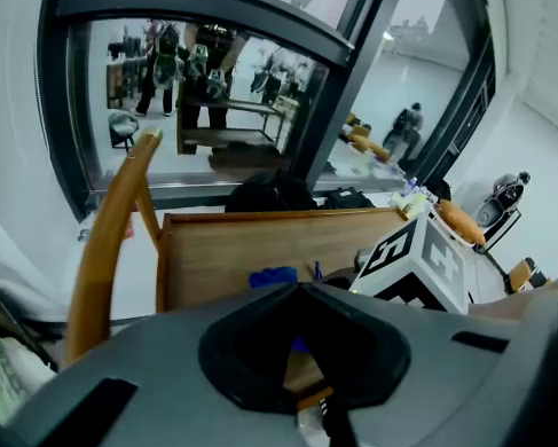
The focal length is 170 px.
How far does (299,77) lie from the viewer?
1.677 ft

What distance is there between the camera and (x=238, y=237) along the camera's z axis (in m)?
0.29

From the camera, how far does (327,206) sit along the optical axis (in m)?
0.89

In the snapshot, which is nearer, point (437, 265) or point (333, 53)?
point (437, 265)

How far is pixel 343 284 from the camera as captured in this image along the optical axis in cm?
20.1

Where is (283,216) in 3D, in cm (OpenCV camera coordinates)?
(0.9, -1.4, 33.9)

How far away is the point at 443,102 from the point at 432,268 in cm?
201.7

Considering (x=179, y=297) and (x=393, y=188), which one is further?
(x=393, y=188)

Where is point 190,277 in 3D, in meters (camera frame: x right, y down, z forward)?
(-0.123, 0.077, 0.229)

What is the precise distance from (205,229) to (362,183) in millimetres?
1194

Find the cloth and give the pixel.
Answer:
(270, 279)

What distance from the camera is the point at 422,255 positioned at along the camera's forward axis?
0.08 meters

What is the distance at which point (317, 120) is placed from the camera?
602 millimetres

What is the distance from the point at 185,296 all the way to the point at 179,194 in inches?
20.79

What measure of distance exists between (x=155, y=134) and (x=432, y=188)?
97.12 inches

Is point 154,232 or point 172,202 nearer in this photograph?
point 154,232

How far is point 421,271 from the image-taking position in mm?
79

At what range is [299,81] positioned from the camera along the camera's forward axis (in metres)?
0.53
